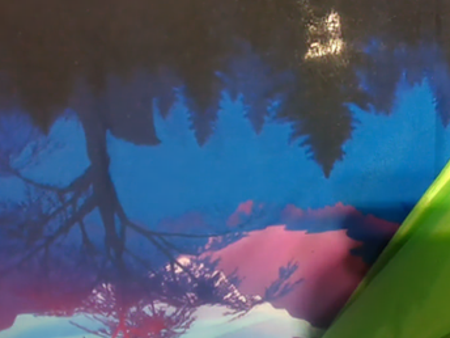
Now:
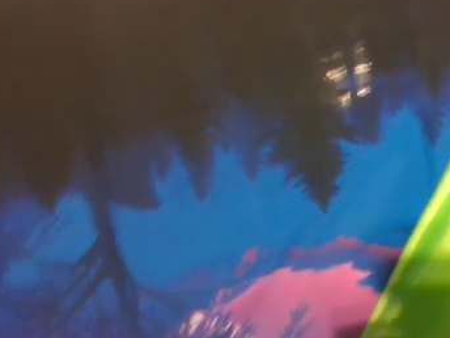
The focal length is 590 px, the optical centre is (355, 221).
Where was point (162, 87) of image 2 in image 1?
[178, 21]
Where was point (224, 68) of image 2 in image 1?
[245, 12]
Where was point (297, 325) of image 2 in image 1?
[283, 283]
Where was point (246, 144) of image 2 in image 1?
[256, 94]
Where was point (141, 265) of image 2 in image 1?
[133, 200]
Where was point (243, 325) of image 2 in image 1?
[230, 275]
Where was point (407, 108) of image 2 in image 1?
[425, 82]
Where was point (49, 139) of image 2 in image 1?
[53, 57]
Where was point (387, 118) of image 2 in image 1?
[403, 90]
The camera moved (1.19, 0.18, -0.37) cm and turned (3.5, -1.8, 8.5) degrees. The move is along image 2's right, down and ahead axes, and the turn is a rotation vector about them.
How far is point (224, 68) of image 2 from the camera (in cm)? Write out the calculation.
Match in image 1: (245, 12)
Lens distortion: small
Without the rotation = (245, 12) rotated by (-3.5, 1.8, -8.5) degrees = (240, 69)
Shift in x = 240 - 224 = 16 px
Pixels from centre = 240 - 355 = -115 px
Depth = (focal length * move right - pixels from centre * move ahead) / shift = (590 * 1.19 - (-115) * (-0.37)) / 16 = (702.1 - 42.55) / 16 = 659.55 / 16 = 41.2 cm
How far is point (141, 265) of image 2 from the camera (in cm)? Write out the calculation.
Match in image 1: (133, 200)
Lens distortion: small
Without the rotation = (133, 200) rotated by (-3.5, 1.8, -8.5) degrees = (156, 267)
Shift in x = 156 - 141 = 15 px
Pixels from centre = 156 - 355 = -199 px
Depth = (focal length * move right - pixels from centre * move ahead) / shift = (590 * 1.19 - (-199) * (-0.37)) / 15 = (702.1 - 73.63) / 15 = 628.47 / 15 = 41.9 cm
